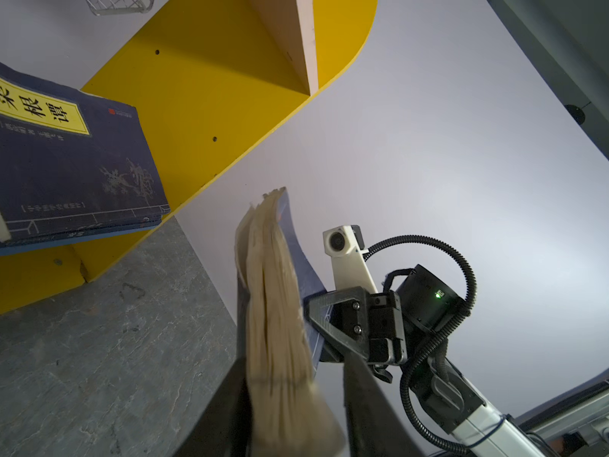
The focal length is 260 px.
Is nudging the navy book near column 62, row 151 to the left in the camera frame the way to close the gap between it and the gripper?
Answer: no
Suppose the image is cut in two down the middle and only the left piece is saved. Is the yellow label near column 11, row 100 in the saved piece?
Answer: yes
From the camera's view, is it false that the navy book near column 62, row 151 is to the right of the gripper?
Answer: yes
